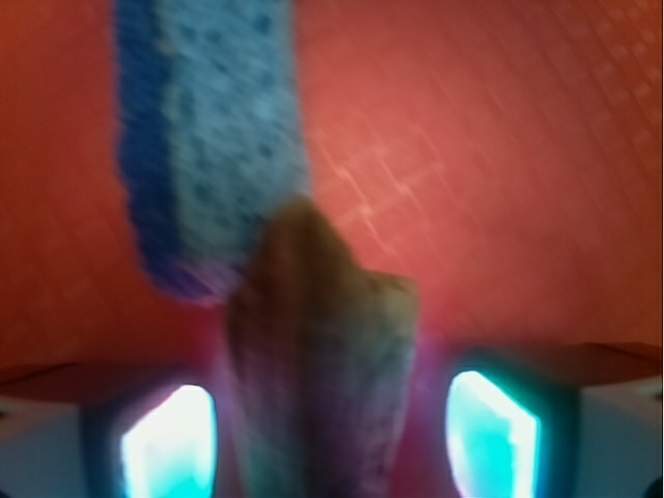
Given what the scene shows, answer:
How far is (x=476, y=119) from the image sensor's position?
7.4 centimetres

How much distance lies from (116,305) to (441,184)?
2.92 inches

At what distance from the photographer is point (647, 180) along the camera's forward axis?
77 millimetres

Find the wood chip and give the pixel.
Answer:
(323,354)

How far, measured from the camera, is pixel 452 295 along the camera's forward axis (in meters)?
0.074

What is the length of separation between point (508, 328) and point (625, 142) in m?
0.056

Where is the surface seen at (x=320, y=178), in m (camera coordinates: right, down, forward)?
(0.001, -0.016, 0.071)

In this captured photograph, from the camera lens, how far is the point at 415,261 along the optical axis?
73 mm

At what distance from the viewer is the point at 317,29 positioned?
2.80 inches

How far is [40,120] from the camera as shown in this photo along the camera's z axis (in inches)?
2.74

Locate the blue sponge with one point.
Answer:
[209, 136]

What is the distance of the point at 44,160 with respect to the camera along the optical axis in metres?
0.070

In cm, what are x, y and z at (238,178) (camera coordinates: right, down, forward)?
(-1.5, -1.5, 6.8)

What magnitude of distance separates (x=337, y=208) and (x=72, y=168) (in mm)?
57

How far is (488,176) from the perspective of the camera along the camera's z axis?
7.4cm

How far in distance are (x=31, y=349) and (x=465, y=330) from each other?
9.5cm
